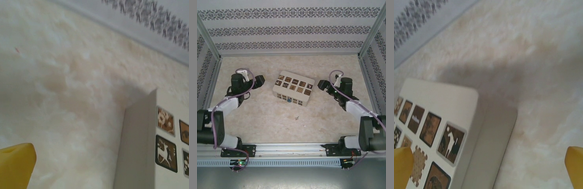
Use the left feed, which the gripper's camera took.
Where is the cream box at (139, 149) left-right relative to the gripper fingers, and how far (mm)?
right: 38
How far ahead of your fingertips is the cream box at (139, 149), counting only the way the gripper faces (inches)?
3.6
